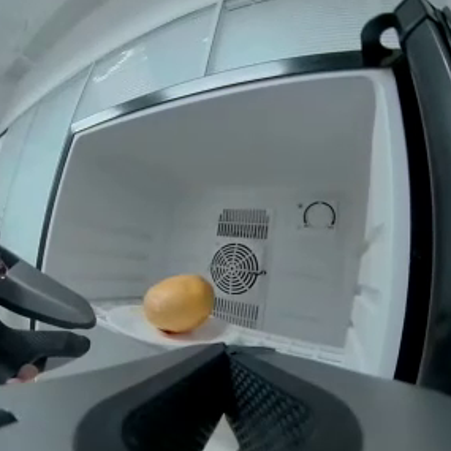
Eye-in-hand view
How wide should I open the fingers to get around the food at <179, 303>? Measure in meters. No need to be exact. 0.07 meters.
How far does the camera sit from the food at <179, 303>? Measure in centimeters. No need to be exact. 23 centimeters.
